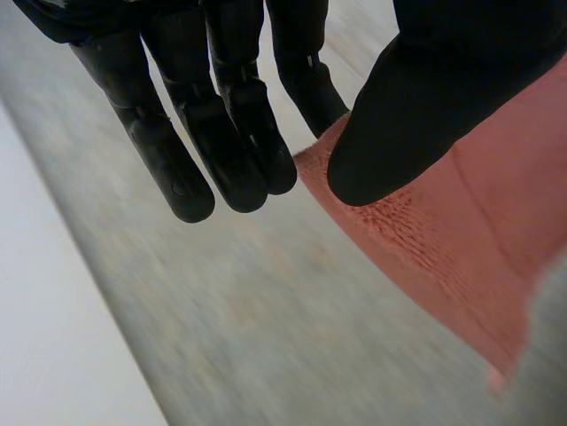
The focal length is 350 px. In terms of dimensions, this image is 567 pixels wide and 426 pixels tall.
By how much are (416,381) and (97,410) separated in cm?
41.8

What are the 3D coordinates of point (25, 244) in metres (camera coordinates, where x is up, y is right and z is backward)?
(-0.047, -0.428, -0.569)

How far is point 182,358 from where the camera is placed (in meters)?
0.517

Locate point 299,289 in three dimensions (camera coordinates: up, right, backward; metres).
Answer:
(-0.108, 0.023, -0.509)

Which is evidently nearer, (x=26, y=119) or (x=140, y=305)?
(x=140, y=305)

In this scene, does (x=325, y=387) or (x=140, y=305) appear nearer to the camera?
(x=325, y=387)

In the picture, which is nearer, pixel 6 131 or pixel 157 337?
pixel 157 337

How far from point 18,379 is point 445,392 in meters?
0.547

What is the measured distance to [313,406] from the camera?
0.468m

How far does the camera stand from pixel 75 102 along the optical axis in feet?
2.240

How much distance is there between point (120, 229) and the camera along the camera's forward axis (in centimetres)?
59.1

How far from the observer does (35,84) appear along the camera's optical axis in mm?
717

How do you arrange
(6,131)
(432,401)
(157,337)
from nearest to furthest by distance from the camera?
1. (432,401)
2. (157,337)
3. (6,131)

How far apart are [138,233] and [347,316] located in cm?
36.4

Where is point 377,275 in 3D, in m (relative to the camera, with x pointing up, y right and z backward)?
(-0.085, 0.133, -0.494)

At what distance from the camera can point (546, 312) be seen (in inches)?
17.45

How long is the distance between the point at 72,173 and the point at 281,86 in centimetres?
41.6

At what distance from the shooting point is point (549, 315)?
44.2cm

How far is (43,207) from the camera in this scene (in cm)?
61.3

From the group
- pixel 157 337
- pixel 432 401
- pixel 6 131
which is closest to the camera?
pixel 432 401

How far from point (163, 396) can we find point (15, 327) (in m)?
0.227

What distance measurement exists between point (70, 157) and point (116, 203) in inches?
5.83

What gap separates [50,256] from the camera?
1.875 ft
